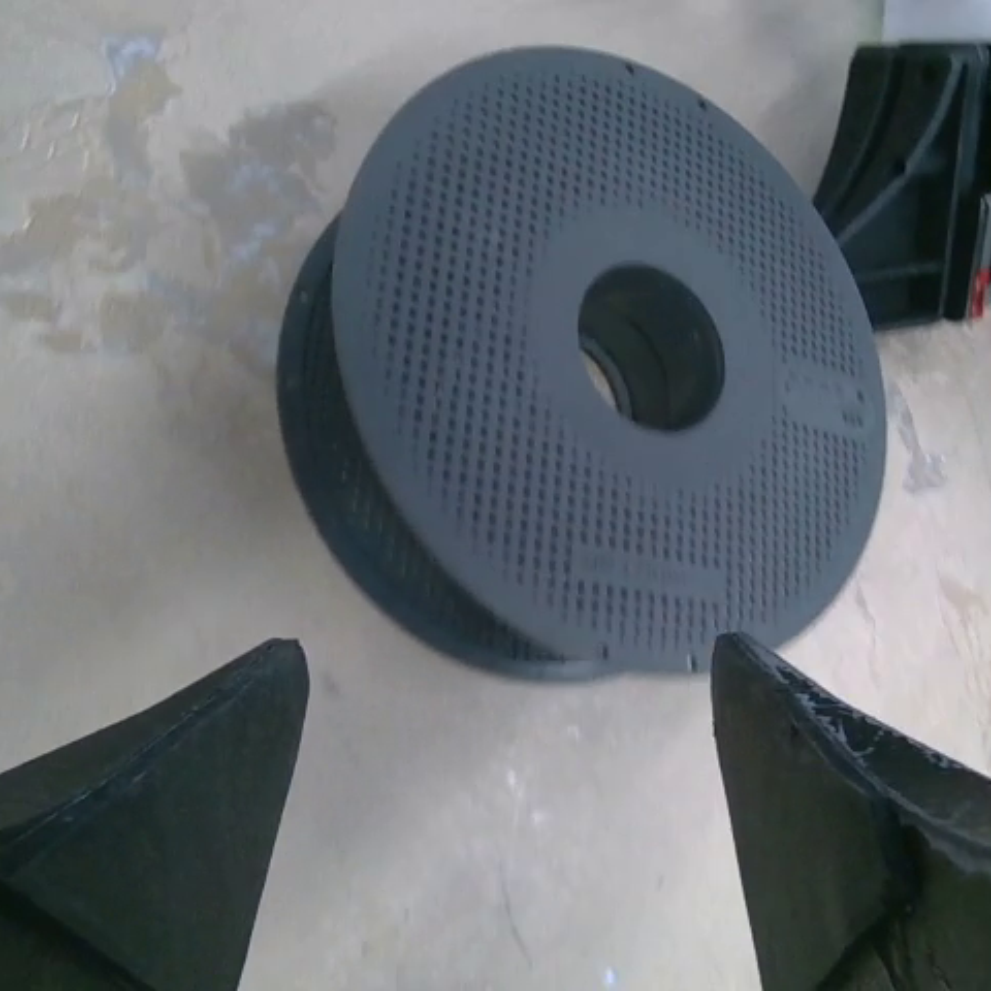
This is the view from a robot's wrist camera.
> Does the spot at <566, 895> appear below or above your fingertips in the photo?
below
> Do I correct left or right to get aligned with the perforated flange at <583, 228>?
right
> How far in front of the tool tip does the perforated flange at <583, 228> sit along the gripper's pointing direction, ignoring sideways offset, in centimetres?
16 centimetres
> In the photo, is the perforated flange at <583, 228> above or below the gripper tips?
above
